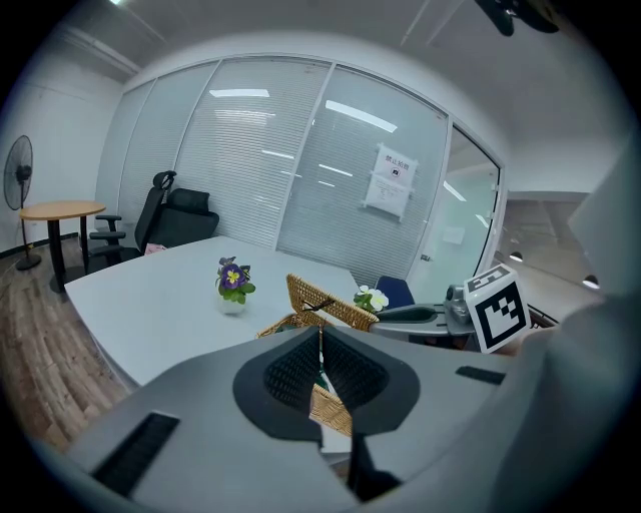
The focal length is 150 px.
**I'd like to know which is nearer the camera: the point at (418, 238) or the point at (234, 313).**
The point at (234, 313).

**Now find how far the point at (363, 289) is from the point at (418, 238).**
~94.3 centimeters.

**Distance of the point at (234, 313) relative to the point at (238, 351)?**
~37.6 centimeters.

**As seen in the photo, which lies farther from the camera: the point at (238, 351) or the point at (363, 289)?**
The point at (363, 289).

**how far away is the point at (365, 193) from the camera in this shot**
~101.7 centimeters.

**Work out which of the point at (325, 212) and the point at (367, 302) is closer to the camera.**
The point at (367, 302).

